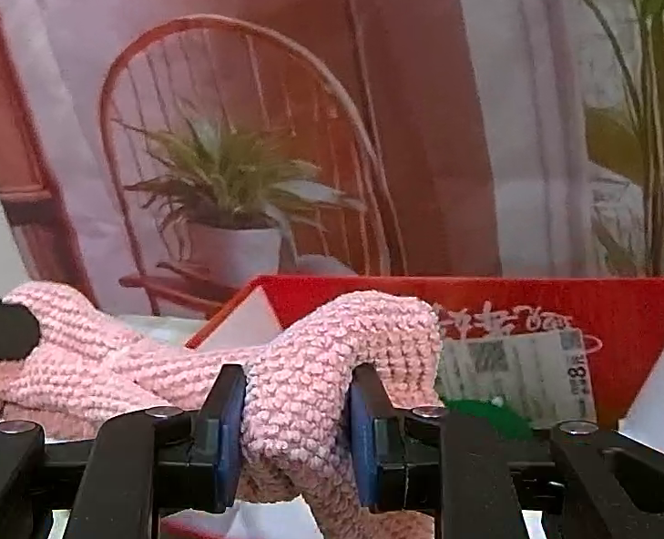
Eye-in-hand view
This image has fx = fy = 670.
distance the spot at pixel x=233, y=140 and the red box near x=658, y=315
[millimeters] 527
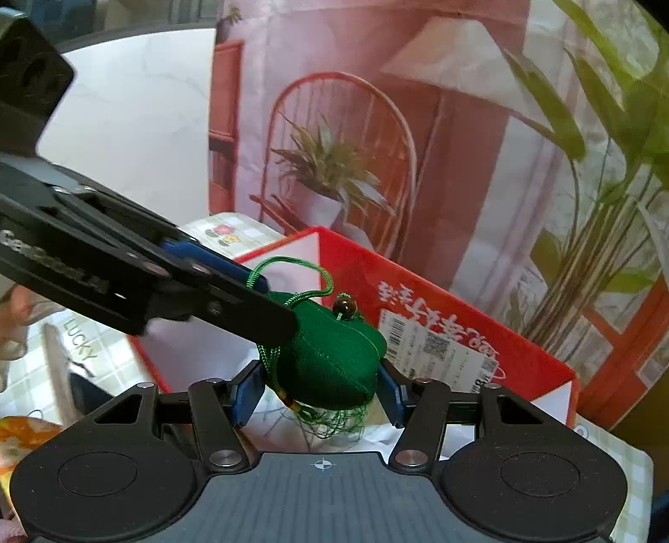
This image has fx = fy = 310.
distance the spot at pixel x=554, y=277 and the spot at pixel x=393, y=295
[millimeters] 267
